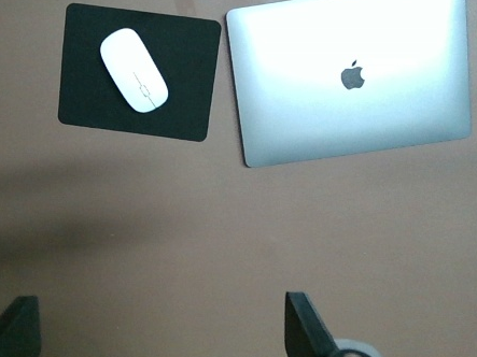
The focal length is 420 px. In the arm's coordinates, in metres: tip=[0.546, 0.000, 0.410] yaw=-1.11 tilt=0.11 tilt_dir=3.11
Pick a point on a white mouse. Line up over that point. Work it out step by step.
White mouse: at (130, 66)
Spot straight below the gripper: (198, 135)
Offset right in the image ≈ -0.085 m
Offset up in the image ≈ 0.095 m
Image right, in the arm's axes = (cos(yaw), sin(yaw)) = (cos(-1.11), sin(-1.11)) = (0.445, -0.896)
Image up, in the arm's axes = (-sin(yaw), cos(yaw)) = (0.896, 0.445)
Move = offset right × image right + offset up × image up = -0.085 × (0.445, -0.896) + 0.095 × (0.896, 0.445) = (0.047, 0.118) m
New position = tip + move = (0.546, 0.000) + (0.047, 0.118) = (0.593, 0.118) m
Distance to move = √(0.047² + 0.118²) = 0.127 m
Lined up already (within 0.02 m)? 0.127 ≥ 0.02, so no
